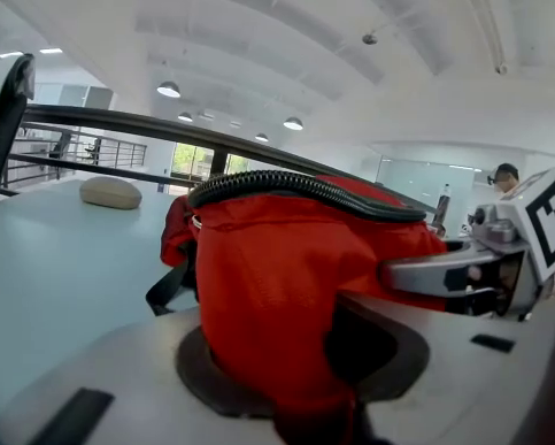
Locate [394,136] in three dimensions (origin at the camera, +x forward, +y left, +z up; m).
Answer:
(2.801, -2.380, 1.747)

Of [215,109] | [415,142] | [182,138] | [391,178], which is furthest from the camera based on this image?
[215,109]

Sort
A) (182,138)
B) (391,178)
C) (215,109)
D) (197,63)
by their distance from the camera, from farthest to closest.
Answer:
(215,109), (391,178), (197,63), (182,138)

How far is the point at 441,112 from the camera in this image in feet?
6.03

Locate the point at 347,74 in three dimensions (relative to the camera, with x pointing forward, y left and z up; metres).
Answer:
(2.923, -1.525, 3.384)

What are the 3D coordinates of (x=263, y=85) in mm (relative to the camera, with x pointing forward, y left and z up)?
(4169, 507, 3935)

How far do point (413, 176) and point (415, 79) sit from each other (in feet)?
8.90

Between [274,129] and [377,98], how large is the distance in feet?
14.60

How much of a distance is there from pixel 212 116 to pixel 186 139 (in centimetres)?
638.4

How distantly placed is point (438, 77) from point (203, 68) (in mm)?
5620

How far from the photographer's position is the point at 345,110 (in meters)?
3.97

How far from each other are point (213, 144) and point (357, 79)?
435.7 centimetres

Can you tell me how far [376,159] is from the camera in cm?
465.9

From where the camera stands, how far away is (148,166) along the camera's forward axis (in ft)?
20.44

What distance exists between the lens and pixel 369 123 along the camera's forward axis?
3.33m

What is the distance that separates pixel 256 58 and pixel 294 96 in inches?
65.84

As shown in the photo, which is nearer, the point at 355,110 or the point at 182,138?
the point at 182,138

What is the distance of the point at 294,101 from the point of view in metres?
4.70

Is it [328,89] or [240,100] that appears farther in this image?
[240,100]

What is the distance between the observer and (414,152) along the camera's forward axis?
3.37 meters

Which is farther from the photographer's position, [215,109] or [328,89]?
[215,109]

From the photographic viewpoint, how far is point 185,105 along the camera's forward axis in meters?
5.23

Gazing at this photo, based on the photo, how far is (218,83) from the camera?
13.839 ft
